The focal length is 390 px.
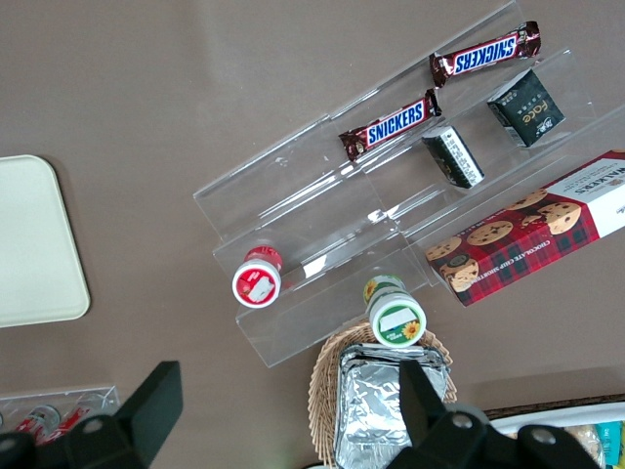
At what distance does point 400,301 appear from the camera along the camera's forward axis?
1.142 feet

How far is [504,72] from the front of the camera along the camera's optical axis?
0.527 m

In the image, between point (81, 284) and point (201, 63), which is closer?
point (201, 63)

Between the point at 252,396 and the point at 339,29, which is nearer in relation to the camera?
the point at 339,29

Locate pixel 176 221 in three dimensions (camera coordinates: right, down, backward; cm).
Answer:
(-21.3, -1.5, -58.0)

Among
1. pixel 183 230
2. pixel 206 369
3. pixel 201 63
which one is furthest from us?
pixel 206 369

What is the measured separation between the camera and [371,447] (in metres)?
0.583

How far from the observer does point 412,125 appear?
19.26 inches

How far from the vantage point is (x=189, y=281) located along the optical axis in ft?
1.976

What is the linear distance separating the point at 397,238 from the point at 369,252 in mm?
70

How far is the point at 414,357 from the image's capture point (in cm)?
56.8

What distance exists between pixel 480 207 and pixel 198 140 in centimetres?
42.3

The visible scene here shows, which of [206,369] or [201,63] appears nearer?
[201,63]

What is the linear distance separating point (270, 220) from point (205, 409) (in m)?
0.352

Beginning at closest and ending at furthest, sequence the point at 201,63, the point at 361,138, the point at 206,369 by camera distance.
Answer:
the point at 361,138 < the point at 201,63 < the point at 206,369

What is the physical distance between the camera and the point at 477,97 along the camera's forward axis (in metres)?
0.535

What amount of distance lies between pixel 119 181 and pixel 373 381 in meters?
0.471

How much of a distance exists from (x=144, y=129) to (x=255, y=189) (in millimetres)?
175

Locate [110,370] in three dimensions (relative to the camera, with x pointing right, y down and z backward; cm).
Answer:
(-34.2, 22.9, -64.3)

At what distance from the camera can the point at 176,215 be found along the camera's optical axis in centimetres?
57.8

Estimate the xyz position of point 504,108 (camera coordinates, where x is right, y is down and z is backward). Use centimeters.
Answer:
(20.4, -13.5, -42.7)

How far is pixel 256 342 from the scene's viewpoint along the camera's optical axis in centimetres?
49.4

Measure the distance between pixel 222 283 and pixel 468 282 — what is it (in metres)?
0.373
